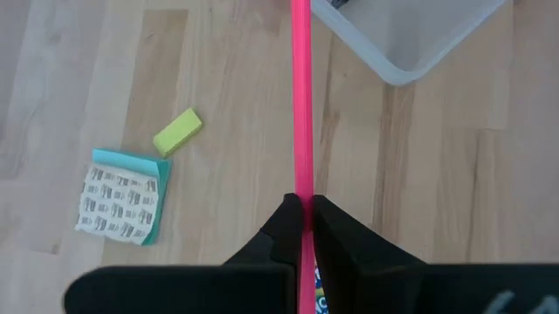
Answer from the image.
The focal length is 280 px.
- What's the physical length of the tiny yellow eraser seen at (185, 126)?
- I make the tiny yellow eraser seen at (185, 126) about 4.7 cm.
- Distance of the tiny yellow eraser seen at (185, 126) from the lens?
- Roughly 25.1 cm.
